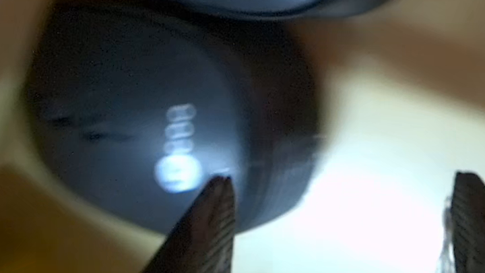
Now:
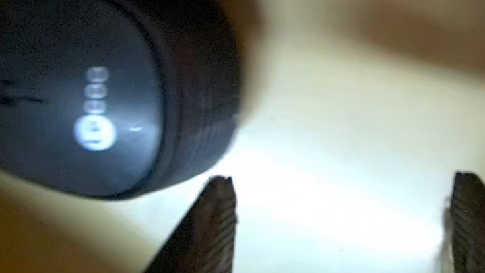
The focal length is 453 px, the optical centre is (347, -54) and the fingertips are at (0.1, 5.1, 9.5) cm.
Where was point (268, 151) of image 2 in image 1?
[344, 198]
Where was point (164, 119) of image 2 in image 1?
[243, 160]
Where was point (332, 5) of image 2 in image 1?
[417, 49]
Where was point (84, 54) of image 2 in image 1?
[165, 91]
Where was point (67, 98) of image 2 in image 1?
[148, 137]
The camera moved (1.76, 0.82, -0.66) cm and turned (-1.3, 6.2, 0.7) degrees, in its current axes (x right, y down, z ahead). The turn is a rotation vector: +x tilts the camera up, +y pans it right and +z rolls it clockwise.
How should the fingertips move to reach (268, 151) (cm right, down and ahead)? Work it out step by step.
In image 1: (344, 198)
Lens distortion: small
Without the rotation = (344, 198) rotated by (1.3, -6.2, -0.7) degrees = (298, 187)
Disparity in y = 187 - 151 = 36 px
Pixels from centre = 187 - (-54) = 241 px
Depth = (focal length × move down - pixels from centre × move ahead) / disparity = (453 × 0.82 - 241 × (-0.66)) / 36 = (371.46 - (-159.06)) / 36 = 530.52 / 36 = 14.7 cm
Right of the camera ≈ -2.6 cm
Down from the camera ≈ 6.2 cm
From the fingertips = (right, down, depth) - fingertips = (-2.6, 6.2, 14.7) - (0.1, 5.1, 9.5) = (-2.7, 1.1, 5.2) cm
Between the fingers? no
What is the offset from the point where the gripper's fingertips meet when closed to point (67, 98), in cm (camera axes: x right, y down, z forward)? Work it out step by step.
In image 1: (148, 137)
Lens distortion: small
Without the rotation = (148, 137) rotated by (1.3, -6.2, -0.7) degrees = (91, 138)
Disparity in y = 138 - 98 = 40 px
Pixels from centre = 138 - (-54) = 192 px
Depth = (focal length × move down - pixels from centre × move ahead) / disparity = (453 × 0.82 - 192 × (-0.66)) / 40 = (371.46 - (-126.72)) / 40 = 498.18 / 40 = 12.5 cm
Right of the camera ≈ -7.8 cm
Down from the camera ≈ 3.9 cm
From the fingertips = (right, down, depth) - fingertips = (-7.8, 3.9, 12.5) - (0.1, 5.1, 9.5) = (-7.9, -1.2, 3.0) cm
Between the fingers? no
